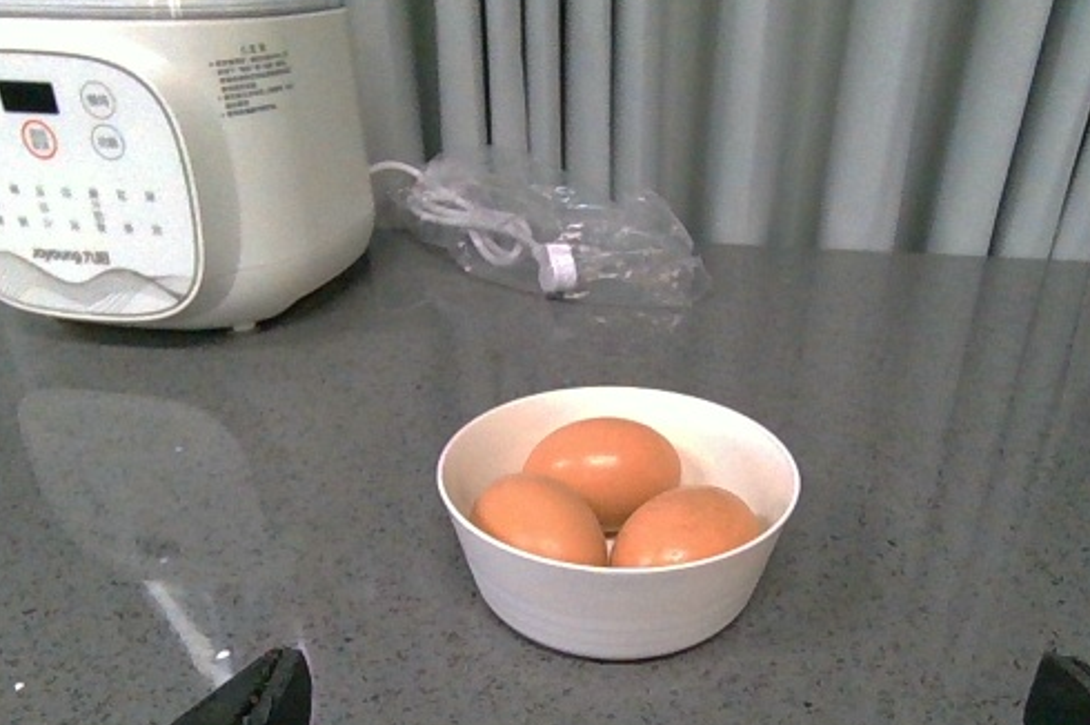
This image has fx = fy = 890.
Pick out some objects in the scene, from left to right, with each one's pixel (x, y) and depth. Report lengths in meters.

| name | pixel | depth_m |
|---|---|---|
| white power cable | [499, 236] | 0.625 |
| clear plastic bag | [510, 219] | 0.615 |
| brown egg | [534, 514] | 0.272 |
| white bowl | [599, 614] | 0.256 |
| brown egg | [617, 463] | 0.303 |
| brown egg | [677, 525] | 0.265 |

